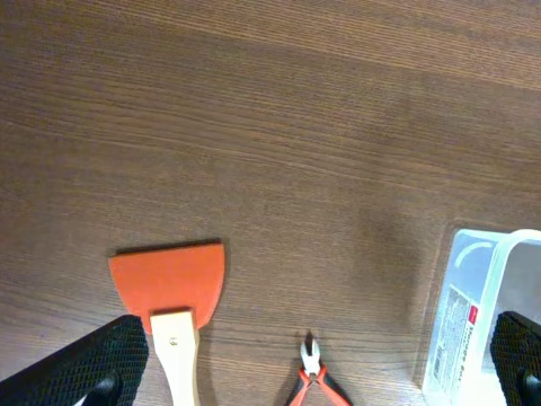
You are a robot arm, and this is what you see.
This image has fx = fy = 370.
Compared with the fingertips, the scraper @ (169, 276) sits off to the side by 13.2 cm to the left.
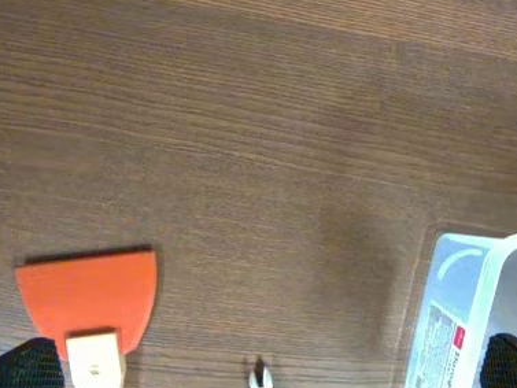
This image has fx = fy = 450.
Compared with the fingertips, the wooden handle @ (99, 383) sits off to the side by 12.3 cm to the left.
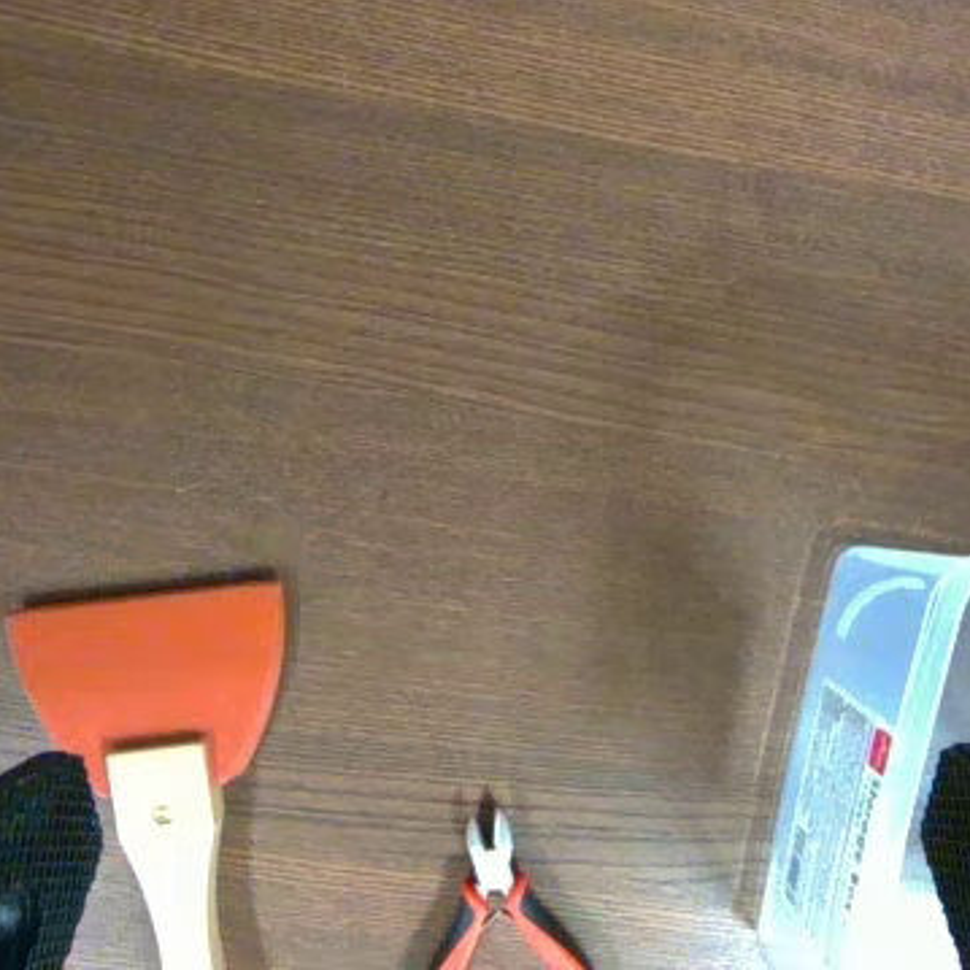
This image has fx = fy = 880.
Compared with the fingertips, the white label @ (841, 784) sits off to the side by 10.4 cm to the right.
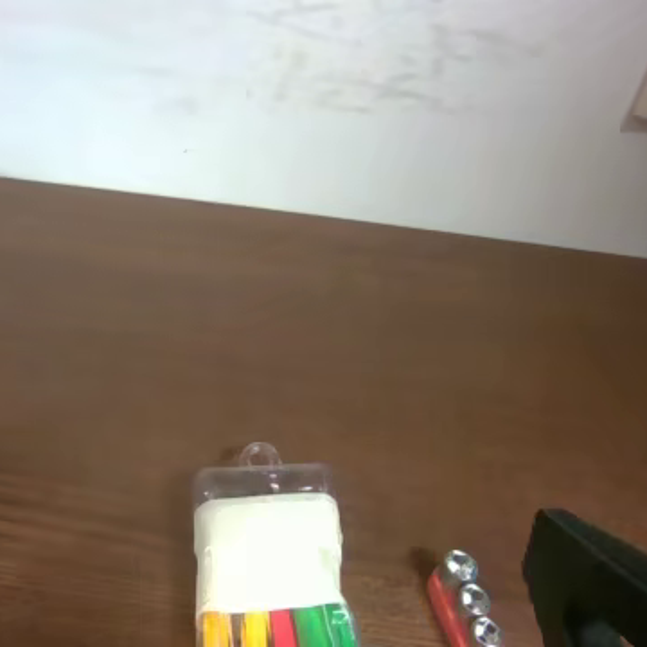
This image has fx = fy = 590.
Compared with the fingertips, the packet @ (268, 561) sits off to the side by 1.1 cm to the right.
